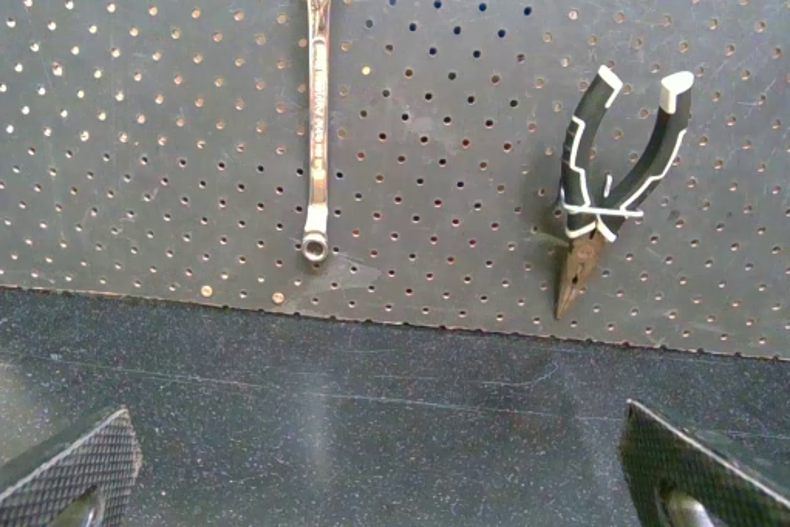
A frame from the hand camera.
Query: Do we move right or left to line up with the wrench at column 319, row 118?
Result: Left.
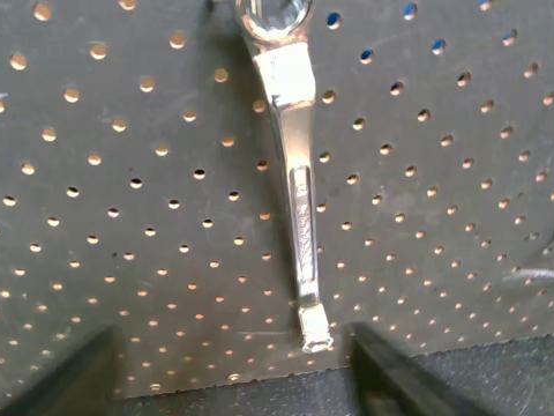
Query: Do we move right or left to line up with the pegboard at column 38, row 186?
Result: Left.
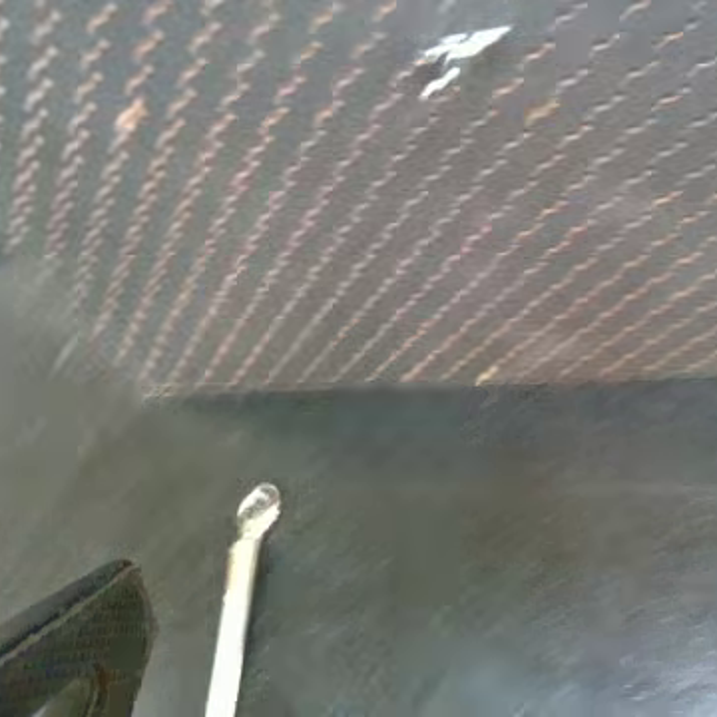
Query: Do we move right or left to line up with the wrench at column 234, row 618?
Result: Left.
